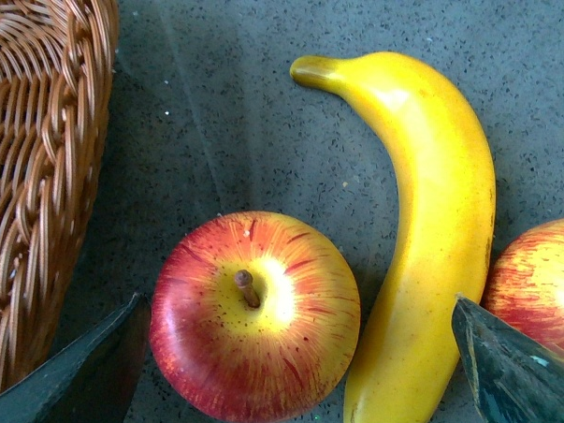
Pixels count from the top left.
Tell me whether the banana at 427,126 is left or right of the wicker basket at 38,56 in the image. right
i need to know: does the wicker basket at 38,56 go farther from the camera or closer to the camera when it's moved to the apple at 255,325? closer
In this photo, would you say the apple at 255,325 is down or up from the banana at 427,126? down
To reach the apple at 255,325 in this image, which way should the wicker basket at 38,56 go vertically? down
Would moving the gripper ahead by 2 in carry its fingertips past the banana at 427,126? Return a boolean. false
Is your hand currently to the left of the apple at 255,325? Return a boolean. false
